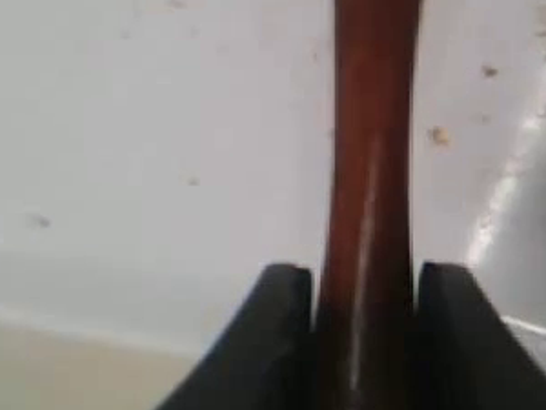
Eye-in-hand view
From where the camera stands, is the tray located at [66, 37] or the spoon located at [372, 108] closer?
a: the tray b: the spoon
b
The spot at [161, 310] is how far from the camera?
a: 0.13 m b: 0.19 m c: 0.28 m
b
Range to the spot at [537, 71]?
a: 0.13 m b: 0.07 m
a
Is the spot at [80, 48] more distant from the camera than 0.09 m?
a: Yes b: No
a
